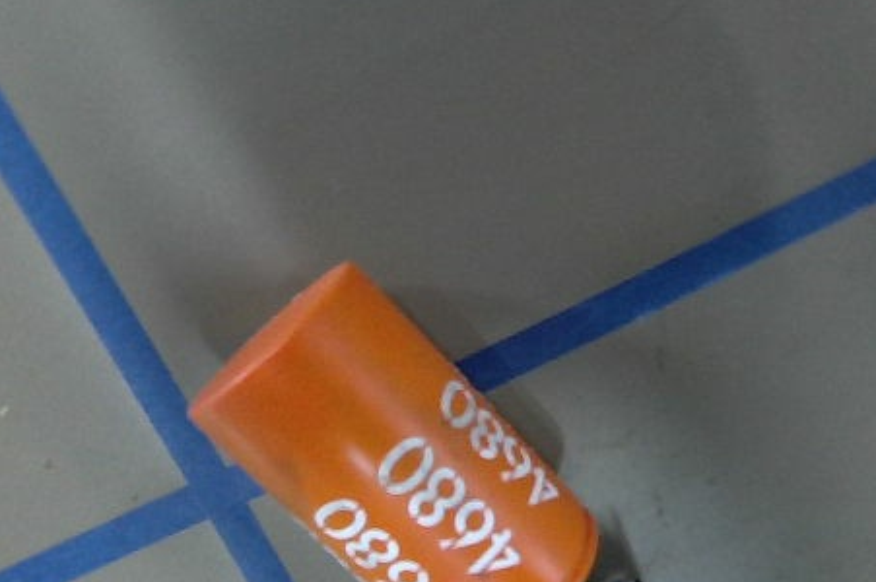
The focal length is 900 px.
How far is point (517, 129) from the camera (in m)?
0.202
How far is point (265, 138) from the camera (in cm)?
19.9
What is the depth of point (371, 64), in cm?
19.7
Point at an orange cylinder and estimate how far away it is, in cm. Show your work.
Pixel: (346, 414)
Edge pixels: (331, 552), (483, 400)
Apparent size = √((483 − 331)² + (552 − 400)²) = 215 px
Real size ≈ 4.3 cm
Depth = focal length × real size / apparent size = 900 × 4.3 / 215 = 18.0 cm
